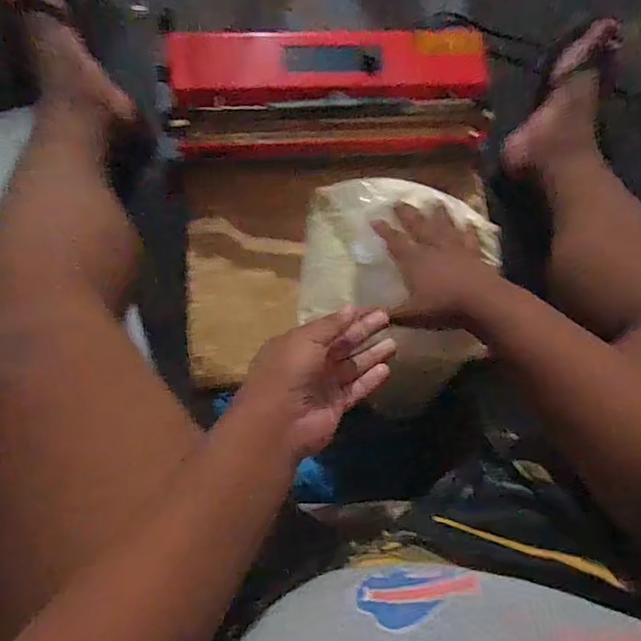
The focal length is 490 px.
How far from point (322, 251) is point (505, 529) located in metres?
0.349

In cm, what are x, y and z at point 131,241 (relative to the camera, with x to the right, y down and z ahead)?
(-21.0, -8.8, 54.7)

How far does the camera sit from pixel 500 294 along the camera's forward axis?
1.506 ft

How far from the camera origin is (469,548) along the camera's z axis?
1.493 ft

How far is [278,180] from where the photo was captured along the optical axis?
716 mm

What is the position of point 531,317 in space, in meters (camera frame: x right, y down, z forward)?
(0.188, -0.003, 0.437)

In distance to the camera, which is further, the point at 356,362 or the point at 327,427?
the point at 356,362

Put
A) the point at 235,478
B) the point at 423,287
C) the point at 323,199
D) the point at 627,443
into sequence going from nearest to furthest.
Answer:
the point at 235,478 < the point at 627,443 < the point at 423,287 < the point at 323,199

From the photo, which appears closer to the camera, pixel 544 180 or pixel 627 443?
pixel 627 443

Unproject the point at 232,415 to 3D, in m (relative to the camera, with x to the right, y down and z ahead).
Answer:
(-0.060, 0.065, 0.337)

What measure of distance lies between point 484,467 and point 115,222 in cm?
45.5

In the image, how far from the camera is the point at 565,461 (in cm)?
41.2

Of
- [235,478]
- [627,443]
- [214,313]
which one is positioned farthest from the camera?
[214,313]

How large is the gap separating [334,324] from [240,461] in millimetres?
133

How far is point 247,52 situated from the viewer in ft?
2.050

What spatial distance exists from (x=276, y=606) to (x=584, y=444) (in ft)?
0.902

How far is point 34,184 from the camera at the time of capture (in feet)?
1.586

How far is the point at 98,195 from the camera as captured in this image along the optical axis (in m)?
0.532

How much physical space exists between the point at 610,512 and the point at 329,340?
10.12 inches

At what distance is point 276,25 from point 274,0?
0.034 meters

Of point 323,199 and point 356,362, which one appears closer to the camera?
point 356,362

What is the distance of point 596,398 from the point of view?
1.309ft

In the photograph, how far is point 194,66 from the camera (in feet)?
2.004
